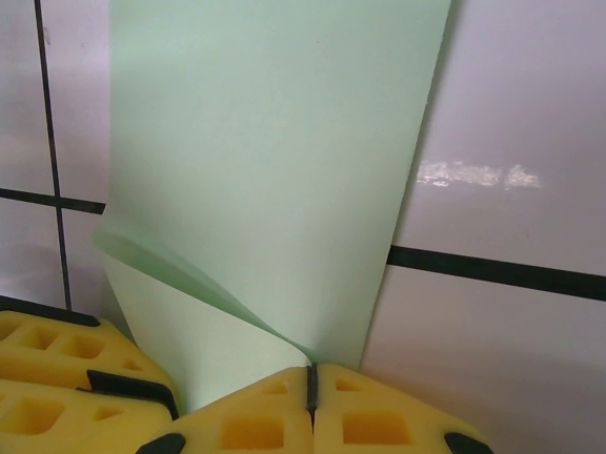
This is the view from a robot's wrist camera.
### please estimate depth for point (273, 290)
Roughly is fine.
101 millimetres

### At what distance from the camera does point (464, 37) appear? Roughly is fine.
70 millimetres

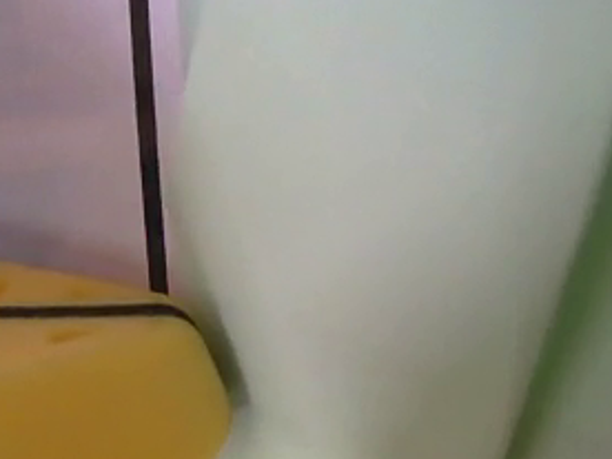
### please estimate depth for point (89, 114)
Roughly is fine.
119 millimetres

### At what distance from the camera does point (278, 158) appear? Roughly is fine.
94 millimetres

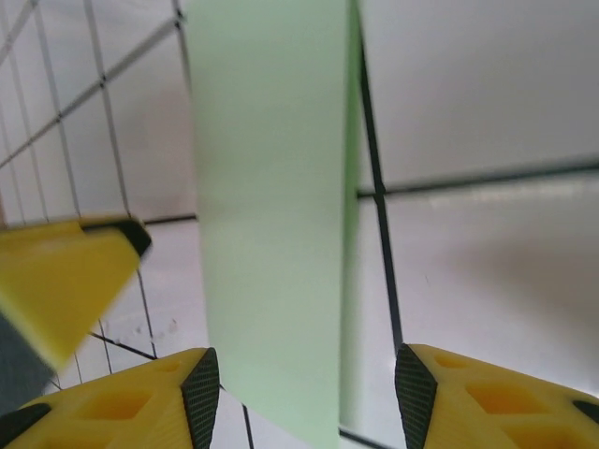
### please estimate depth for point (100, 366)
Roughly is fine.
359 millimetres

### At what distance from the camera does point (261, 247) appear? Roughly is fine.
172 millimetres

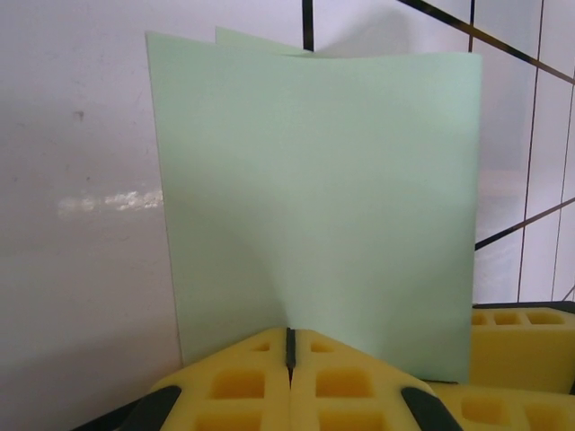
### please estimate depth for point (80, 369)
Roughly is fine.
64 millimetres

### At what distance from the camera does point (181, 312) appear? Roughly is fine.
76 millimetres

